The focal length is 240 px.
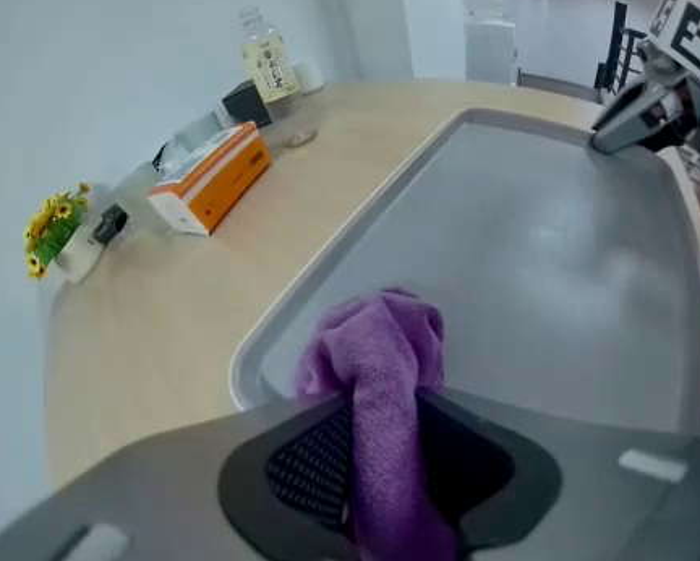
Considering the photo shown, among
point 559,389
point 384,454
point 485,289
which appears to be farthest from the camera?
point 485,289

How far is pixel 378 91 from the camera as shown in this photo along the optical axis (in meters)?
0.461

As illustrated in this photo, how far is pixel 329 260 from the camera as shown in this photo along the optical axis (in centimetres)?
17.2

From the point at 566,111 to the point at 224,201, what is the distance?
53.7 centimetres

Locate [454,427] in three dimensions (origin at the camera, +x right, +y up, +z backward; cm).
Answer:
(3.1, -4.6, -6.5)

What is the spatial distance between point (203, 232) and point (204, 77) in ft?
1.903

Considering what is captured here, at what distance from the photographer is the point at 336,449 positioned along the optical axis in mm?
76

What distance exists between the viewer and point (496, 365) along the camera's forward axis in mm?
113

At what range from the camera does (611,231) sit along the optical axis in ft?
0.406

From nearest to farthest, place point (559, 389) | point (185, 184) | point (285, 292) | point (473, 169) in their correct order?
point (559, 389), point (285, 292), point (473, 169), point (185, 184)

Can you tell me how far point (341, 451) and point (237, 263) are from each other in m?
0.213

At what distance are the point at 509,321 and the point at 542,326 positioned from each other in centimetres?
2.0

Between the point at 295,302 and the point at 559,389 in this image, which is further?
the point at 295,302

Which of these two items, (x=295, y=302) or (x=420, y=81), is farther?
(x=420, y=81)

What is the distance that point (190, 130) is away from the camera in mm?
340

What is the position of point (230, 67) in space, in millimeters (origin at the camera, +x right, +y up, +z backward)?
(-363, 600, -539)

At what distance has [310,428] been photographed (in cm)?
6.6

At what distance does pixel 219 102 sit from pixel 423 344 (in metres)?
0.821

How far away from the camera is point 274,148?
1.300ft

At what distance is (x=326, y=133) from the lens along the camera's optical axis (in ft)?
1.228

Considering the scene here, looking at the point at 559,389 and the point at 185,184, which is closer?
the point at 559,389

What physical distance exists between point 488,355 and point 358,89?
643mm

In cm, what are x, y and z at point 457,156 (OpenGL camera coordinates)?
(10.9, 12.9, -21.9)
